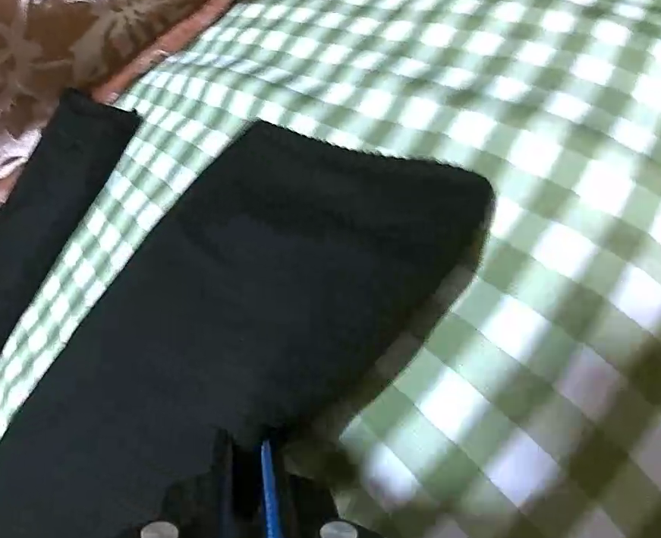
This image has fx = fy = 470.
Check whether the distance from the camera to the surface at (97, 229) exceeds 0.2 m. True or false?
true
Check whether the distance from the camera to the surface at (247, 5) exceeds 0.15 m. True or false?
true
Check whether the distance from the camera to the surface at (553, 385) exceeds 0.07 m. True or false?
true
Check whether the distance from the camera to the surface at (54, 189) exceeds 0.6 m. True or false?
false
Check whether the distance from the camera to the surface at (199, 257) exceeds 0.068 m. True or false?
true
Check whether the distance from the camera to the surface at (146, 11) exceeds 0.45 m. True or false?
false
